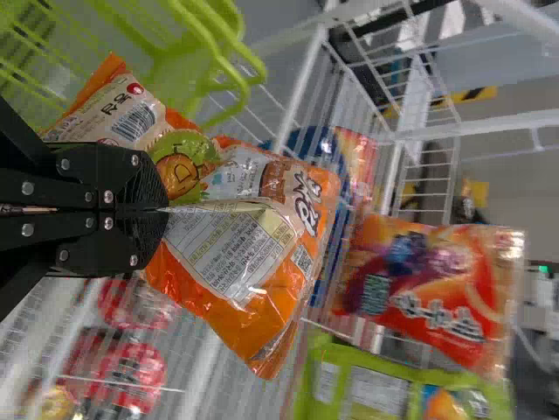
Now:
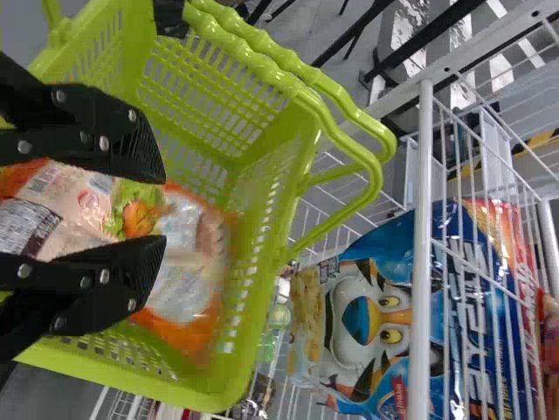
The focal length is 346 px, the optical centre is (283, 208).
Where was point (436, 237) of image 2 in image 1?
[307, 152]
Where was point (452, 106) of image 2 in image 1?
[397, 46]
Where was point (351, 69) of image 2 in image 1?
out of view
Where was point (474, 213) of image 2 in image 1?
[340, 140]
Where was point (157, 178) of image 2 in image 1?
moved
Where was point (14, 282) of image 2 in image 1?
on the gripper
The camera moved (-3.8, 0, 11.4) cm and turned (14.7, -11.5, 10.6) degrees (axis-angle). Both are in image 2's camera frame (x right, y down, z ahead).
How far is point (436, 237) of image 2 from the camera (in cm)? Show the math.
Same point in image 1: (307, 152)
Lens distortion: small
Corrected for the turn = (307, 152) rotated by (-14.7, 11.5, -10.6) degrees = (375, 231)
Parallax in x = 375 − 436 = -61 px
Pixels from centre = 375 − 283 = 92 px
Depth = (focal length × move right − pixels from centre × move ahead) ÷ parallax = (346 × (-3.8) − 92 × 11.4) ÷ (-61) = (-1314.8 − 1048.8) ÷ (-61) = -2363.6 ÷ (-61) = 38.7 cm
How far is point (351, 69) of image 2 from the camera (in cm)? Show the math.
Same point in image 1: out of view, so can't triangulate
Depth ≈ 201.7 cm
